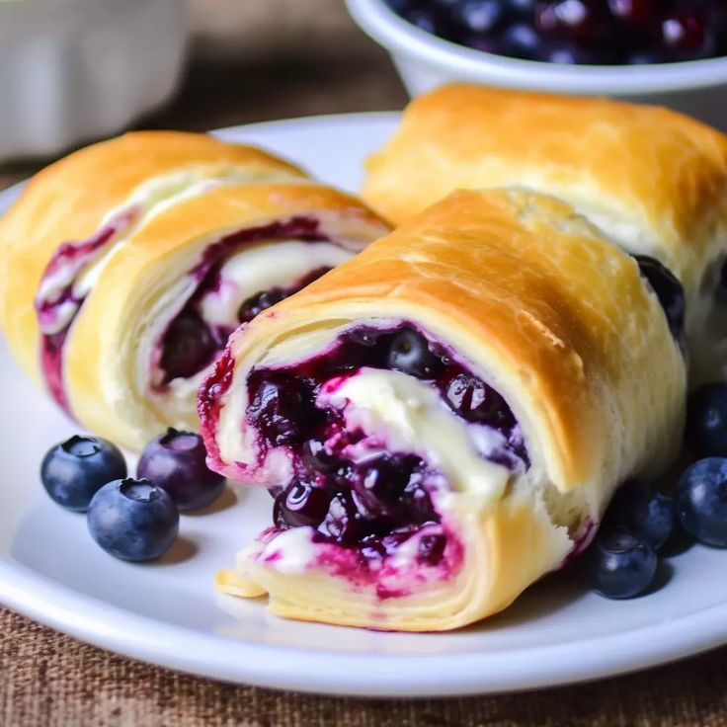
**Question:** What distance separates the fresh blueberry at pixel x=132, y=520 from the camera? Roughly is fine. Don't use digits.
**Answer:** Three hundred nineteen millimetres

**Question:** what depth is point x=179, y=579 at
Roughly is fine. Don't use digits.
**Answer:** Three hundred twenty millimetres

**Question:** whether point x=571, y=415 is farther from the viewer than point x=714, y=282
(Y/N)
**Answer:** N

